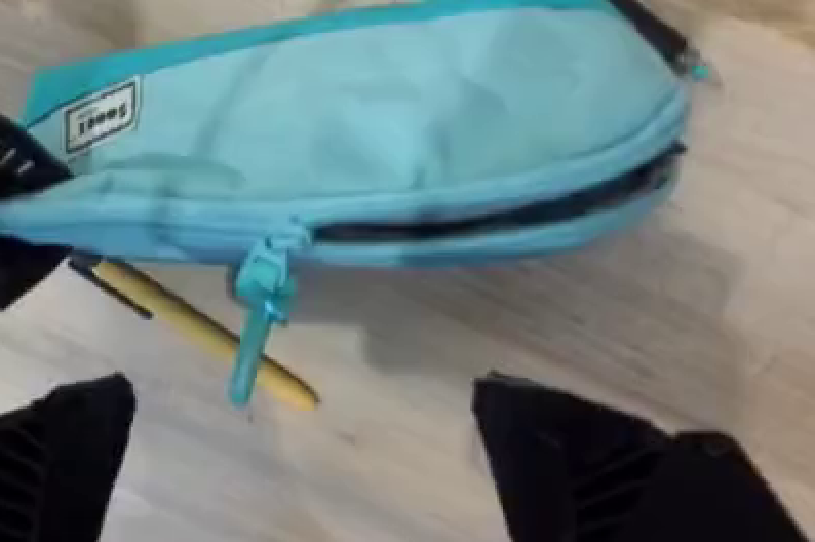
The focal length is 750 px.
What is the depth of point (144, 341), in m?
0.346
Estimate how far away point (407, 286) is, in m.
0.307
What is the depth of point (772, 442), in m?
0.300
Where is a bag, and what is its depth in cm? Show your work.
Location: (446, 128)
Endpoints: (15, 237), (687, 113)
Apparent size = sqrt((687 - 15)^2 + (237 - 113)^2) = 683 px
Real size ≈ 19.3 cm
Distance from the camera = focal length * real size / apparent size = 750 * 19.3 / 683 = 21.2 cm
